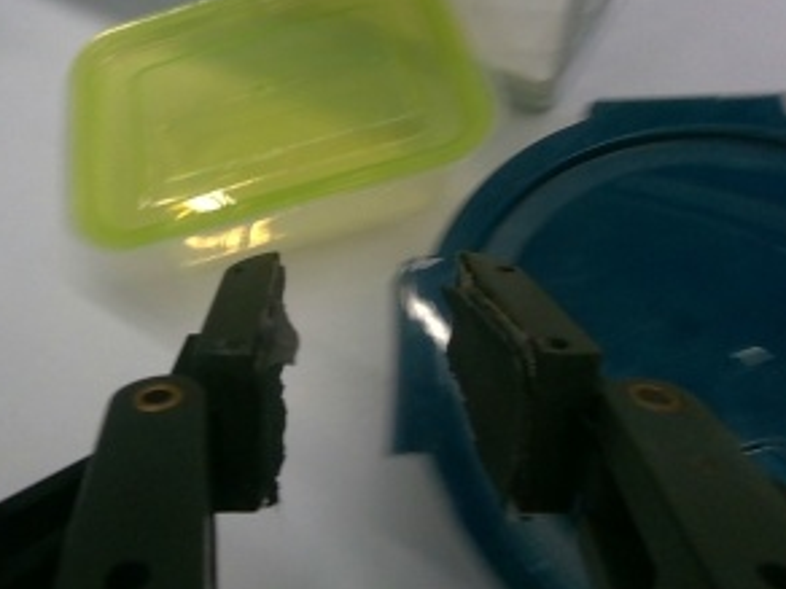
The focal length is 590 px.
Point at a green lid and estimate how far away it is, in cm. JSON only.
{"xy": [286, 92], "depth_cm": 26.1}
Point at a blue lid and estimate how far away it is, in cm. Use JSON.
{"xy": [690, 213], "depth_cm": 16.9}
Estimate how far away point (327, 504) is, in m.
0.20
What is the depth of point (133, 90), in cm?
23.7
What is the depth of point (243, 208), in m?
0.20
